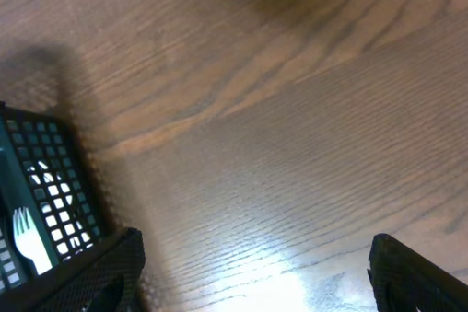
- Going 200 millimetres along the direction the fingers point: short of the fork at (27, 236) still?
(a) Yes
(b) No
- (b)
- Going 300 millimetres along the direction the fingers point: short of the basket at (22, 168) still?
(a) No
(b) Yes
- (a)
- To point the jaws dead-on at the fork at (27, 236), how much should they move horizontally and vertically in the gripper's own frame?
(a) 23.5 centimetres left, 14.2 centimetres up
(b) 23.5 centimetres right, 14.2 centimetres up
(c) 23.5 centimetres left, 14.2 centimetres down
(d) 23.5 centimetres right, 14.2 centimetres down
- (c)
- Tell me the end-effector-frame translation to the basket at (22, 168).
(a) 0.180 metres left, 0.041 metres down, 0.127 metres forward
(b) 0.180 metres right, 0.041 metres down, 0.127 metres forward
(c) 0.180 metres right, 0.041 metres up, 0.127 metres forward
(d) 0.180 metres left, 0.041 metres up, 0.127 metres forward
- (a)
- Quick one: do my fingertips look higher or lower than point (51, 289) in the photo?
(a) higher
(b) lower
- (a)
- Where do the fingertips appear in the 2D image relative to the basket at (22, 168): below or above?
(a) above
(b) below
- (b)
